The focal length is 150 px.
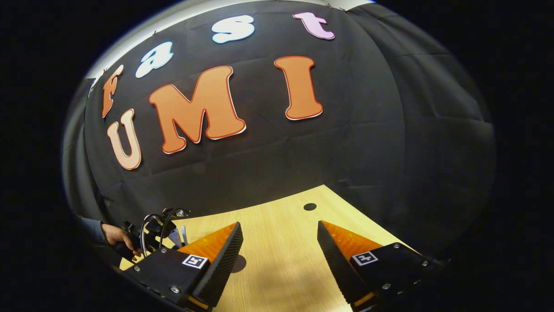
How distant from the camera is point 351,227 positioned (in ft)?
1.14

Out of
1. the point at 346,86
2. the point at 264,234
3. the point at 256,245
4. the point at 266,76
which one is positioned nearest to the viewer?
the point at 256,245

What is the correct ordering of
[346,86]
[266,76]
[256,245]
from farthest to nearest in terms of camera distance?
[346,86] → [266,76] → [256,245]

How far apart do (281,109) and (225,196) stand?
0.47 metres

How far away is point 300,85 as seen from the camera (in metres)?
0.50

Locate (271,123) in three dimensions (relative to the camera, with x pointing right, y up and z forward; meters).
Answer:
(-0.022, 0.135, 0.530)

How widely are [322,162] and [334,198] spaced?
185 mm

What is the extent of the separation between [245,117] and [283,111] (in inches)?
5.60

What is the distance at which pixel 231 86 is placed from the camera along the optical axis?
1.504 feet

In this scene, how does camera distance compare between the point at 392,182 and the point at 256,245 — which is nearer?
the point at 256,245

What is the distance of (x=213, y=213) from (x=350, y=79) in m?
0.95

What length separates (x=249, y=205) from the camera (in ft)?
2.06

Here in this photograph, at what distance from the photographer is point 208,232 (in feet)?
1.52

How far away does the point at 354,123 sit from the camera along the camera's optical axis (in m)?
0.60

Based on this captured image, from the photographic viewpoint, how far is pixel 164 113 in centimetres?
42.8

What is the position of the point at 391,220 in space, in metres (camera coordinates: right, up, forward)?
(0.617, -0.381, 0.535)

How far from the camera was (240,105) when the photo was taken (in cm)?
48.7

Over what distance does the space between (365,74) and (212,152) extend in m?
0.75

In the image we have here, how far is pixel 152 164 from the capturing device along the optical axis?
18.80 inches

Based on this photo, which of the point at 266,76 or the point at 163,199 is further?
the point at 163,199

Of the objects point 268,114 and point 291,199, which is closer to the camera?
point 268,114

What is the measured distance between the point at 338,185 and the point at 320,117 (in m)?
0.39

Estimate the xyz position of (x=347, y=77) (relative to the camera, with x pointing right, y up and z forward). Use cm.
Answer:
(31.7, 40.7, 52.4)
